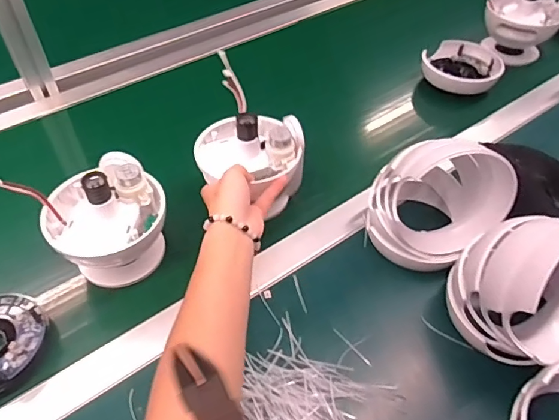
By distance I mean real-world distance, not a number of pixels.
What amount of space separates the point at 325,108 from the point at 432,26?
0.251 metres

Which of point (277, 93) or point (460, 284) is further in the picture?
point (277, 93)

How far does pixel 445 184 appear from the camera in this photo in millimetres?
523

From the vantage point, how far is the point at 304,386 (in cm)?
39.9

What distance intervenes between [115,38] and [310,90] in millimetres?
1281

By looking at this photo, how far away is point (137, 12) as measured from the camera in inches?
72.50

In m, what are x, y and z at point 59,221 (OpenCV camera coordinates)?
(-0.218, 0.011, 0.440)

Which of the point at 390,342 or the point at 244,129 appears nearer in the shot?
the point at 390,342

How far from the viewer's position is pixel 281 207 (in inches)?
21.74

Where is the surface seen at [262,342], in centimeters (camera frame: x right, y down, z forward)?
(-1.7, 12.6, 42.8)

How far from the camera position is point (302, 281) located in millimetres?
472

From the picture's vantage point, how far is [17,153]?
37.25 inches

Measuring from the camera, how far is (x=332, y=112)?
0.940 metres

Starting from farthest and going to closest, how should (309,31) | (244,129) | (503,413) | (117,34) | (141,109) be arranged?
(117,34), (141,109), (309,31), (244,129), (503,413)

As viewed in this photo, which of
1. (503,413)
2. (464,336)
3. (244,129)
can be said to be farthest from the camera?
(244,129)

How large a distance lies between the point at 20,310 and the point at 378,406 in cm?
35.1

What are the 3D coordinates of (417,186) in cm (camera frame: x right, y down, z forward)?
(16.3, -2.8, 54.2)

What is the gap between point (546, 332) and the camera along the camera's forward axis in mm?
414

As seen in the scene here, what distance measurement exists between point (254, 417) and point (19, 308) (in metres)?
0.254

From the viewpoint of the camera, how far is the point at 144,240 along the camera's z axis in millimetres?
435

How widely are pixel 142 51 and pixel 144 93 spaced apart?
0.215 meters

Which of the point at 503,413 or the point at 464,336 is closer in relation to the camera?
the point at 503,413

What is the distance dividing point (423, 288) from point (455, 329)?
48 millimetres
